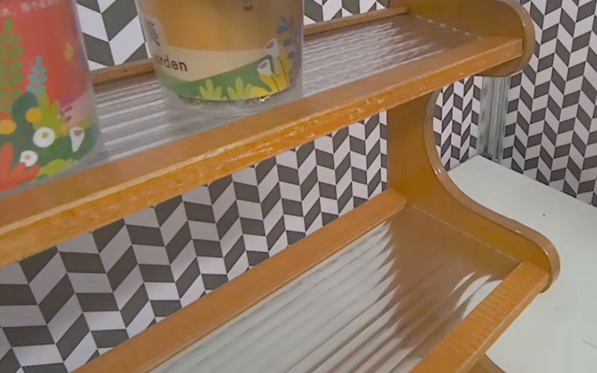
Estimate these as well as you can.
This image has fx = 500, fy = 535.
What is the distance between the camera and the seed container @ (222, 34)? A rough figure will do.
~176 mm
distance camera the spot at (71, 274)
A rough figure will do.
~491 mm
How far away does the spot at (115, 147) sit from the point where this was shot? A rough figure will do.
~172 mm
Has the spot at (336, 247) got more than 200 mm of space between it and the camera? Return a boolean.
true
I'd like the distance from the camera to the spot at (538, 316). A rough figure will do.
~479 mm
